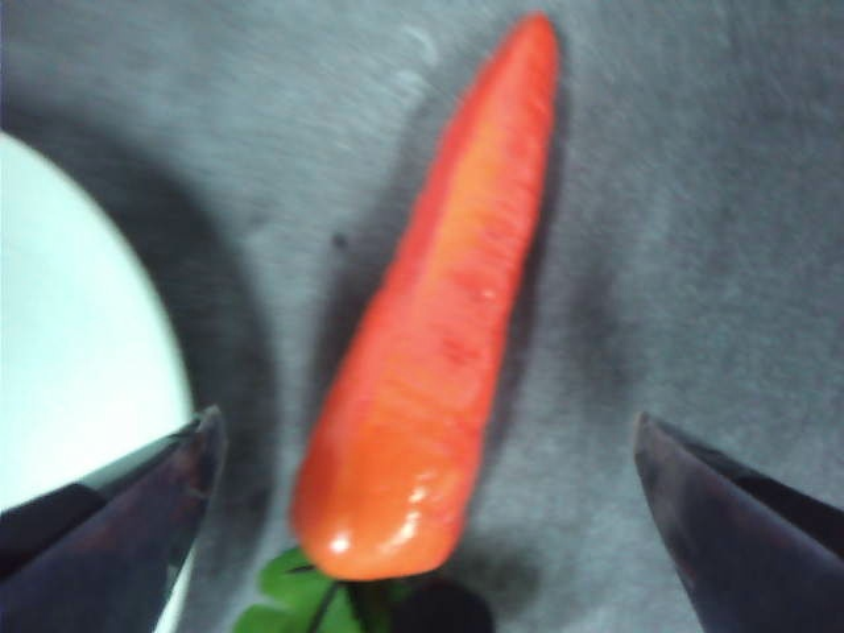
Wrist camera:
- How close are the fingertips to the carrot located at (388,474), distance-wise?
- 16 mm.
